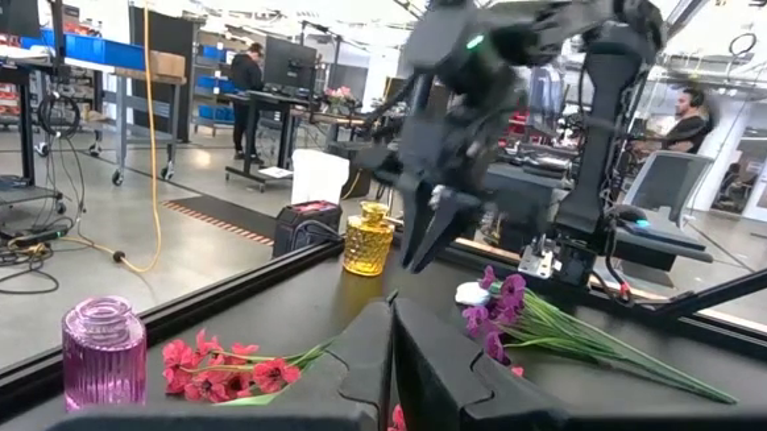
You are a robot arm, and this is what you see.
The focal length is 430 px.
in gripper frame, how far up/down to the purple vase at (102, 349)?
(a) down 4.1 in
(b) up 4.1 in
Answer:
(a)
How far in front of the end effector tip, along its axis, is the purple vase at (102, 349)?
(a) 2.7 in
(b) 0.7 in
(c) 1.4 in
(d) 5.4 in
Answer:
(d)
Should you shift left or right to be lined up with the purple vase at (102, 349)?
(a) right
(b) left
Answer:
(b)
